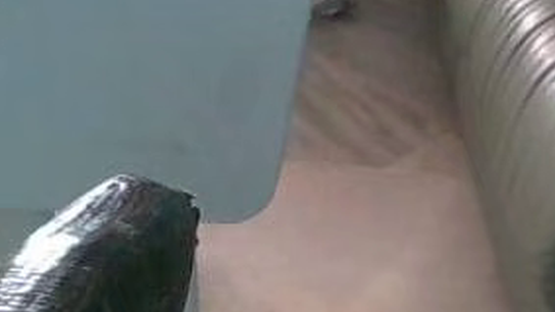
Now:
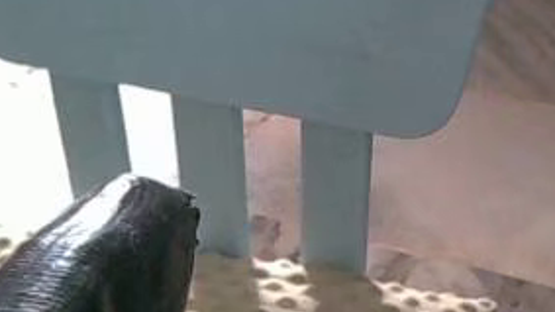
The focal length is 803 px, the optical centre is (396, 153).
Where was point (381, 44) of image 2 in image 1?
[195, 136]
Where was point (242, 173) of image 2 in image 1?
hidden
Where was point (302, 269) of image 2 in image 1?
out of view
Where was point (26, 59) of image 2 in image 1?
out of view
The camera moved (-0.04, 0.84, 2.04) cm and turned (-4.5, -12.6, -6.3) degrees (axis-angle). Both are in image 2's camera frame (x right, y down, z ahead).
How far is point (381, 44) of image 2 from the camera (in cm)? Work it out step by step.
In image 1: (195, 136)
Lens distortion: small
With the camera's turn undone = (195, 136) rotated by (4.5, 12.6, 6.3) degrees = (381, 62)
Disparity in y = 62 - 44 = 18 px
Pixels from centre = 62 - 153 = -91 px
Depth = (focal length * move down - pixels from centre * move ahead) / disparity = (803 * 0.84 - (-91) * 2.04) / 18 = (674.52 - (-185.64)) / 18 = 860.16 / 18 = 47.8 cm
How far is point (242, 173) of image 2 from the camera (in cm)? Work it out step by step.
In image 1: hidden, so can't triangulate
Depth by eye ≈ 57.2 cm
